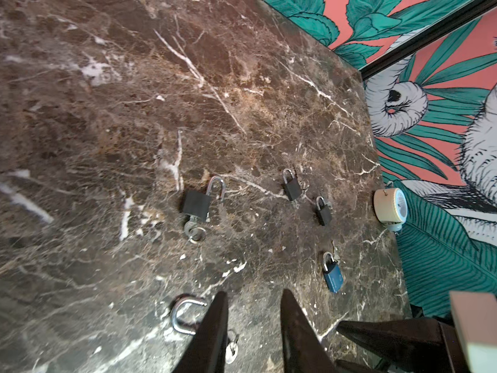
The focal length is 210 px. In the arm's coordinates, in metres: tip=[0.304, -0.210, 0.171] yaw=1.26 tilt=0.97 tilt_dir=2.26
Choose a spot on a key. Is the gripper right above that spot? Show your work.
Key: at (192, 228)
Going straight down, the gripper lands at: (151, 275)
Offset right in the image: about 0.037 m
Offset up in the image: about 0.045 m
Image right, in the arm's axes = (cos(yaw), sin(yaw)) = (cos(1.26), sin(1.26)) = (0.306, 0.952)
Image up, in the arm's axes = (-sin(yaw), cos(yaw)) = (-0.952, 0.306)
Move = offset right * image right + offset up * image up = 0.037 * (0.306, 0.952) + 0.045 * (-0.952, 0.306) = (-0.032, 0.049) m
Target = tip + move = (0.304, -0.210) + (-0.032, 0.049) = (0.272, -0.161) m
Length of the move = sqrt((-0.032)^2 + 0.049^2) = 0.059 m
Lined up (within 0.02 m)? 0.059 >= 0.02, so no
